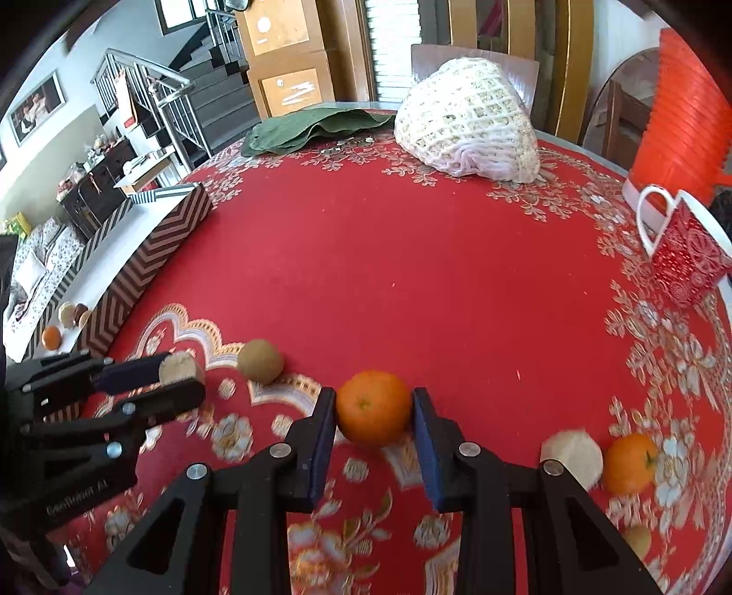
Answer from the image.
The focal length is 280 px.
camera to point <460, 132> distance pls 20.0 centimeters.
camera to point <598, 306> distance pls 15.1 centimeters.
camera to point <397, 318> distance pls 16.4 centimeters.
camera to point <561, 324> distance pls 14.8 centimeters.
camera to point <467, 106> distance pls 18.7 centimeters.
